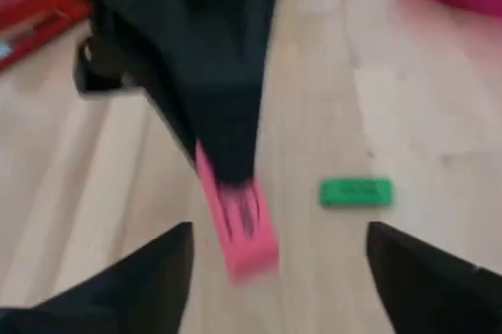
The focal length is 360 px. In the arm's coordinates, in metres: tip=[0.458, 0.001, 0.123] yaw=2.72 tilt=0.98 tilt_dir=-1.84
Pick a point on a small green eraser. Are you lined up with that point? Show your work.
Small green eraser: at (356, 191)
Going straight down, the gripper lands at: (308, 324)
Offset right in the image ≈ 0.042 m
Offset up in the image ≈ 0.083 m
Image right, in the arm's axes = (cos(yaw), sin(yaw)) = (cos(2.72), sin(2.72)) = (-0.912, 0.409)
Image up, in the arm's axes = (-sin(yaw), cos(yaw)) = (-0.409, -0.912)
Move = offset right * image right + offset up * image up = 0.042 * (-0.912, 0.409) + 0.083 * (-0.409, -0.912) = (-0.072, -0.059) m
Goal = tip + move = (0.458, 0.001) + (-0.072, -0.059) = (0.386, -0.058) m
Distance to move = sqrt((-0.072)^2 + (-0.059)^2) = 0.093 m
Lined up (within 0.02 m)? 0.093 >= 0.02, so no
